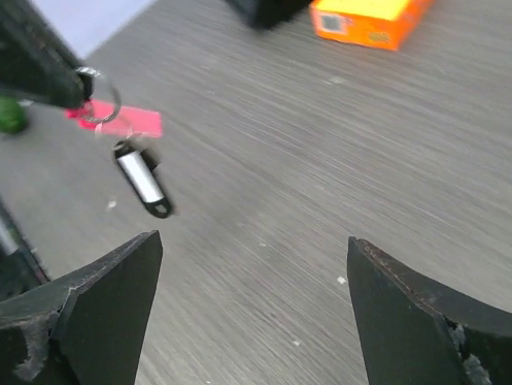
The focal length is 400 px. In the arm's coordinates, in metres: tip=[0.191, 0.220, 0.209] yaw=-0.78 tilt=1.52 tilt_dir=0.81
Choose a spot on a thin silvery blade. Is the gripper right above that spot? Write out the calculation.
Thin silvery blade: pixel (142, 178)
Spot straight below the gripper: (337, 370)
Error right in the picture ≈ -0.070 m
Error up in the picture ≈ 0.065 m
Picture right, in the arm's axes = (cos(yaw), sin(yaw)) = (cos(-0.78), sin(-0.78)) = (0.711, -0.703)
Picture up, in the arm's axes = (-sin(yaw), cos(yaw)) = (0.703, 0.711)
Move = error right × picture right + error up × picture up = -0.070 × (0.711, -0.703) + 0.065 × (0.703, 0.711) = (-0.004, 0.095) m
New position = tip + move = (0.191, 0.220) + (-0.004, 0.095) = (0.187, 0.315) m
Distance to move = √((-0.004)² + 0.095²) = 0.095 m
Lined up (within 0.02 m)? 0.095 ≥ 0.02, so no
